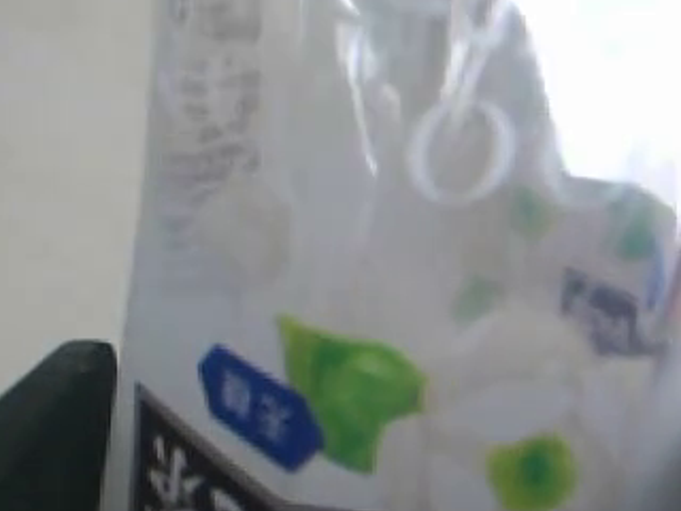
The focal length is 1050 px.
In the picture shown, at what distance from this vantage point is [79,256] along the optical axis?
1.044 ft

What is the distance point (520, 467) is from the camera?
7.7 cm

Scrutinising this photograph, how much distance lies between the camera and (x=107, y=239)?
316mm

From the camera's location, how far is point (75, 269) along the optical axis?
319mm

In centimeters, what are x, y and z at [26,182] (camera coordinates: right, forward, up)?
(-9.2, 31.3, 2.2)

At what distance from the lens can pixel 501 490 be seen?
0.077 m

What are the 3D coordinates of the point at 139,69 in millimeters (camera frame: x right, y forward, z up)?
(-58, 302, 54)

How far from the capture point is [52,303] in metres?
0.322

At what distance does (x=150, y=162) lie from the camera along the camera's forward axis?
30.5cm

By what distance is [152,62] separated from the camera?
30.1 centimetres

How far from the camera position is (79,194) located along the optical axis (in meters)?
0.313

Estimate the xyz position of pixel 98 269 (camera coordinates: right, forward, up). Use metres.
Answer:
(-0.072, 0.319, -0.004)
